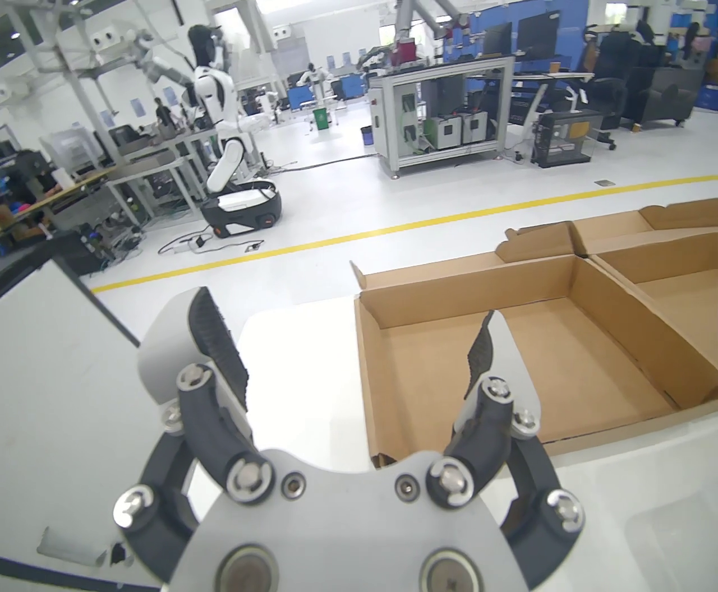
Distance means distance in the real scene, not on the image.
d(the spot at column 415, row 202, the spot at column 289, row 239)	114 centimetres
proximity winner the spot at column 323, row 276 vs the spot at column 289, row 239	The spot at column 323, row 276
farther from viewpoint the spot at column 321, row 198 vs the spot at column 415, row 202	The spot at column 321, row 198
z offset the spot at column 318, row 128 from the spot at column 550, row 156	305 centimetres
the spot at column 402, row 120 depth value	259 centimetres
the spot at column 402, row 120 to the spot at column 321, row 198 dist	110 centimetres
